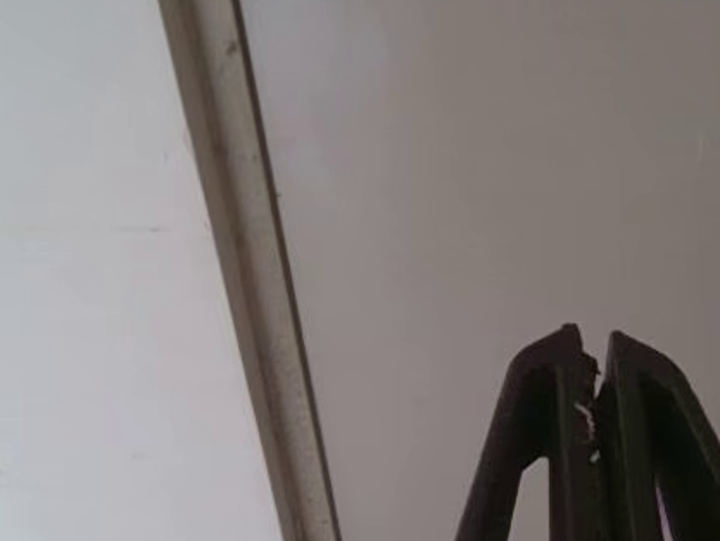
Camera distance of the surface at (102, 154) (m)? 0.689
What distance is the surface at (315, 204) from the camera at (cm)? 72.0
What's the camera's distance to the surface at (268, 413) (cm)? 80.8
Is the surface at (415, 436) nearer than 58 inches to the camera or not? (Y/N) Y.
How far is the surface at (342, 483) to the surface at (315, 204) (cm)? 24.3
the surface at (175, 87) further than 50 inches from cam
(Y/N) N.
